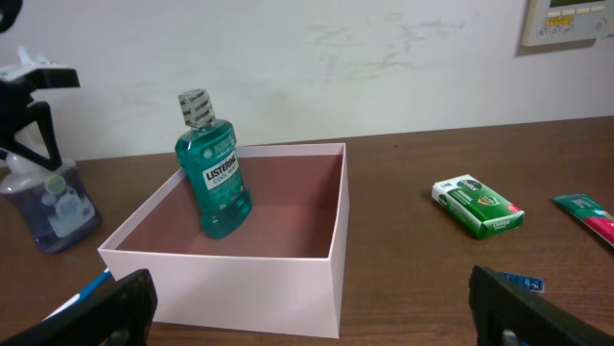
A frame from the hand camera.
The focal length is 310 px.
Hey, can you tell whether the container at (240, 279) is left or right of the gripper in this picture?
(A) left (B) right
A
I need the image direction: is the container at (240, 279) up or down from the mouthwash bottle at (215, 183) in this shot?
(A) up (B) down
B
would the gripper's fingertips end up short of the container at (240, 279) after going 0.2 meters forward?
(A) No (B) Yes
A
